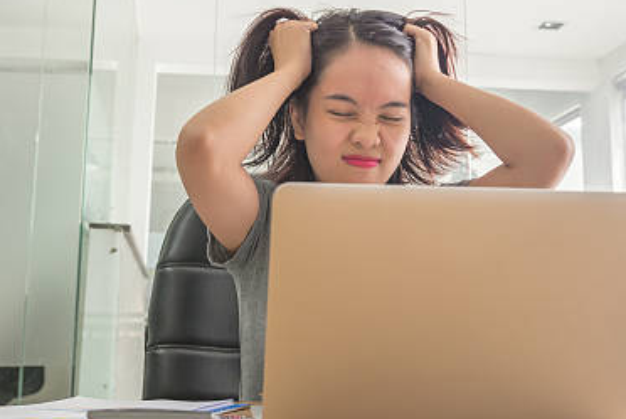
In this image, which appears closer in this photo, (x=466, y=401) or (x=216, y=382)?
(x=466, y=401)

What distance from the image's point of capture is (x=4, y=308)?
7.12 ft

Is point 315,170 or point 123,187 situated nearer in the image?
point 315,170

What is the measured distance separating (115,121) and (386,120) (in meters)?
1.66

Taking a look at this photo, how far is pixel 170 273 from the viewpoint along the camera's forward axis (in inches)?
56.9

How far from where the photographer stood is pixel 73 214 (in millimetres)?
2293

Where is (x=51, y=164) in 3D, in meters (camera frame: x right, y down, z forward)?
(-0.72, -0.13, 2.25)

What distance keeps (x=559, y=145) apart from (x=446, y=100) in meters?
0.20

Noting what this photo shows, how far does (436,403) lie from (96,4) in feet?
6.57

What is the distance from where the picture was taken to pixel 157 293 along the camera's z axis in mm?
1465

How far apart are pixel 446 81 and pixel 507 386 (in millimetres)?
818

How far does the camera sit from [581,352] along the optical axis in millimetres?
615

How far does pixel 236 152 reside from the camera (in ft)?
3.77

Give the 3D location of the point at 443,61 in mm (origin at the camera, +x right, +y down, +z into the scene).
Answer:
(255, -289, 1560)

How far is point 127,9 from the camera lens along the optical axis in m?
3.00

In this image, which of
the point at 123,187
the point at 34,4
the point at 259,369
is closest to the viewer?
the point at 259,369

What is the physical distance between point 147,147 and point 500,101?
6.00 feet

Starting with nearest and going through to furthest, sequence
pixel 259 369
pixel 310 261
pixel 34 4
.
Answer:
pixel 310 261 < pixel 259 369 < pixel 34 4

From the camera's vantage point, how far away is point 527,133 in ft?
4.31

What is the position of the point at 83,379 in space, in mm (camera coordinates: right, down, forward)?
(-636, 470, 2318)

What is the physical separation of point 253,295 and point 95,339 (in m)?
1.28

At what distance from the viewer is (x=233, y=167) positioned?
3.80ft
